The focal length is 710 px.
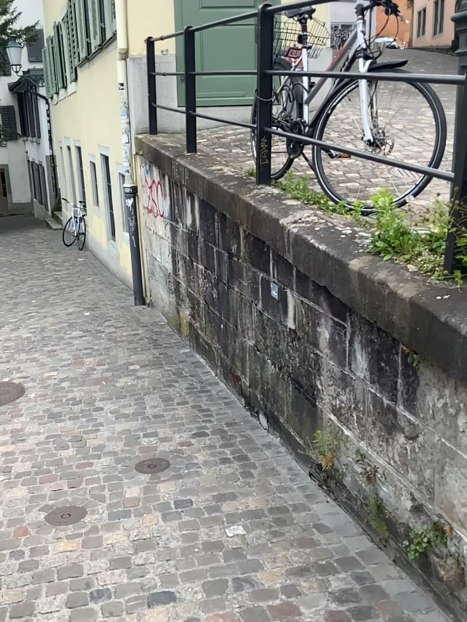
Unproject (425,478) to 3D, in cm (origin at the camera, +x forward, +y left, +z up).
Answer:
(249, -66, -58)

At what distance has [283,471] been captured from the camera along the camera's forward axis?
3608mm

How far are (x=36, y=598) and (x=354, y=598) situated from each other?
3.83ft

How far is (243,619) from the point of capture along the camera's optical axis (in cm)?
247

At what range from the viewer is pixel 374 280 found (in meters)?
2.54

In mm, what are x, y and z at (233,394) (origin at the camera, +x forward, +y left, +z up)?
(4879, -1, -572)

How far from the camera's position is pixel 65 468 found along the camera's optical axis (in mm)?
3778

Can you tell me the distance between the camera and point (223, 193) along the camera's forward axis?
4.27 m

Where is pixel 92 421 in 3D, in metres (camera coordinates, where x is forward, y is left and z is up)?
(4.45, 0.88, -0.69)

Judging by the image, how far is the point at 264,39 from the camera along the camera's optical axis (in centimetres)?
392

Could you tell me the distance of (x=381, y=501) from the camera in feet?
9.14

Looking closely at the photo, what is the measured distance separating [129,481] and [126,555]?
71 centimetres

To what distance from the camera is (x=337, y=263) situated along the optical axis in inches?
110

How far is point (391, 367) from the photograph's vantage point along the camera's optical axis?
2652mm
